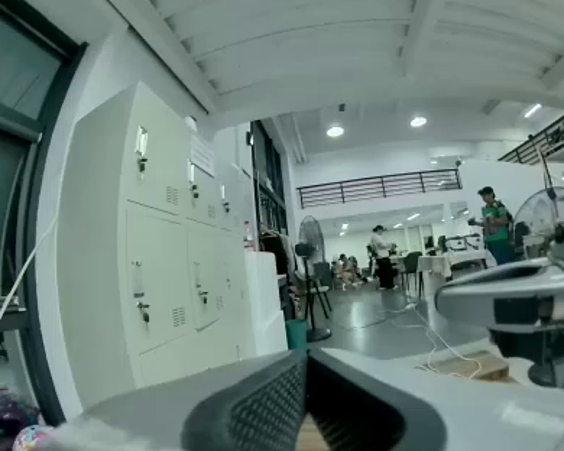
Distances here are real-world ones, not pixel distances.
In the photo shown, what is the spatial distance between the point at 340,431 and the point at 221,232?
113.7cm

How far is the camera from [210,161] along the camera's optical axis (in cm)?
112.5

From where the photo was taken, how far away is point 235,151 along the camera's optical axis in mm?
2644

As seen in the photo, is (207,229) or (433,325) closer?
(207,229)

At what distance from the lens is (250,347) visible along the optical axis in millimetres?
1216

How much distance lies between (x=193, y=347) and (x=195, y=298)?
19.3 cm

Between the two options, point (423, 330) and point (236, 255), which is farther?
point (423, 330)

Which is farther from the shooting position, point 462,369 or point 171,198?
point 462,369

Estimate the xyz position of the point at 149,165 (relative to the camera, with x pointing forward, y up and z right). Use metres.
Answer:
(0.695, 0.210, -0.459)

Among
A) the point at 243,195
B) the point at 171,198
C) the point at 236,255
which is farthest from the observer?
the point at 243,195

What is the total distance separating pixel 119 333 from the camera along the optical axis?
49.2 cm

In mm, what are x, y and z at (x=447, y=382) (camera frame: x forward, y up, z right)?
(52, -54, 56)

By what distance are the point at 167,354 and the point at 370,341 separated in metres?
1.992

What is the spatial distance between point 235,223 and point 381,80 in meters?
1.818

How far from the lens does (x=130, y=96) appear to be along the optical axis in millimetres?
632

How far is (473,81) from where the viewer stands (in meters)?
1.485

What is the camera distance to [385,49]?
1.509 m

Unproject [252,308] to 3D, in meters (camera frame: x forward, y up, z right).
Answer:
(1.340, -0.532, -0.195)

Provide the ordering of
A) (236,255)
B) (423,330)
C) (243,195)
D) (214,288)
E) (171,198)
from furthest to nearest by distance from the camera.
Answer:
1. (423,330)
2. (243,195)
3. (236,255)
4. (214,288)
5. (171,198)

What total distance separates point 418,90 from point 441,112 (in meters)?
4.357

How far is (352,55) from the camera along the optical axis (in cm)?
160.8

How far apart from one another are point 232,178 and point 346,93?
1.362 m

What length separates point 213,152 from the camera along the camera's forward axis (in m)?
1.159
